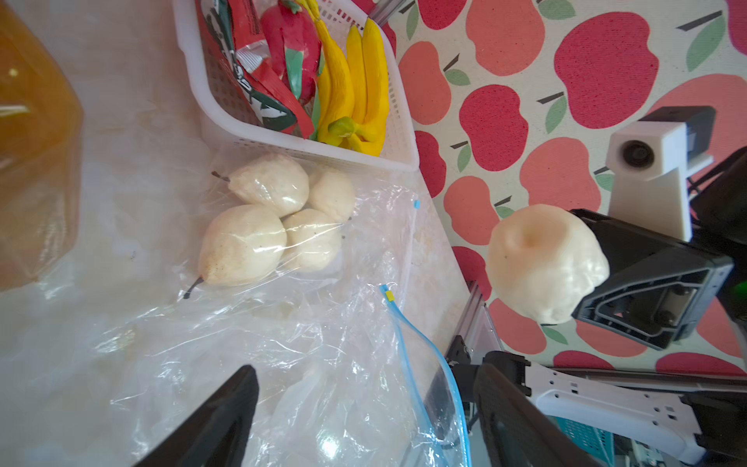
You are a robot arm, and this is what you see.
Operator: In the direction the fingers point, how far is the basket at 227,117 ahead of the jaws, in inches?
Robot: 6.7 inches
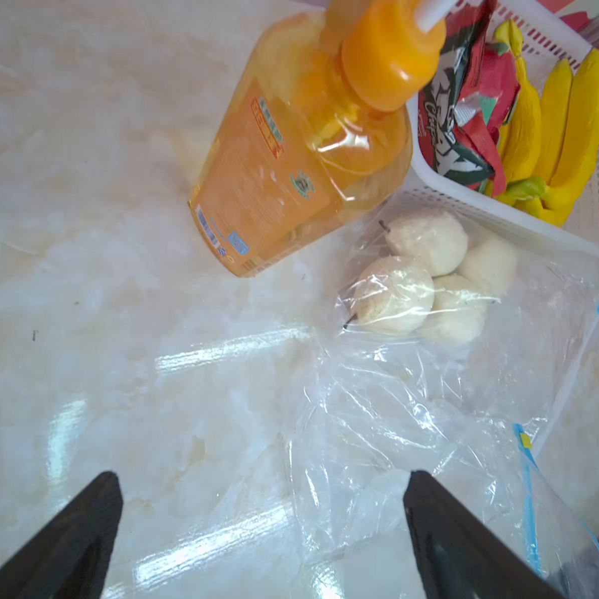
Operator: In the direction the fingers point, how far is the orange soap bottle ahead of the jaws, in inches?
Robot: 4.1 inches
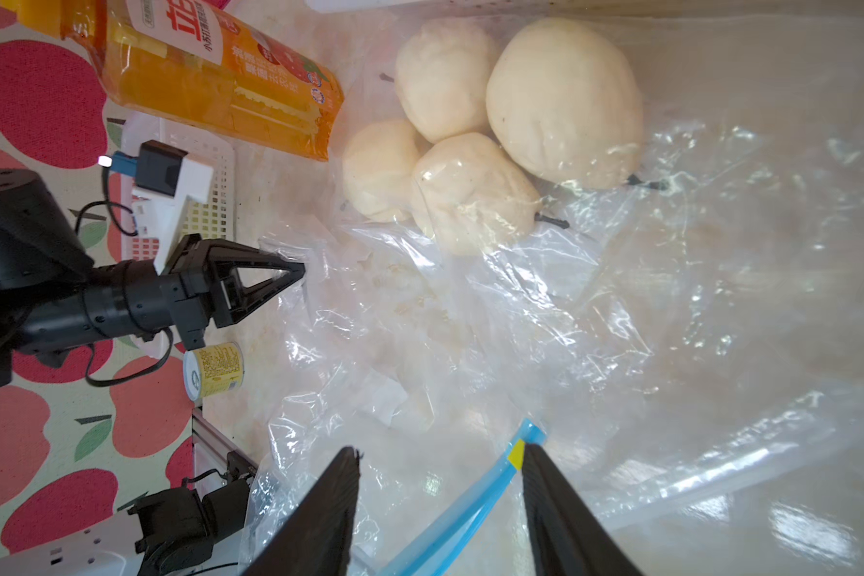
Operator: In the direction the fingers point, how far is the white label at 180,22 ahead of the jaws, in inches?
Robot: 9.1 inches
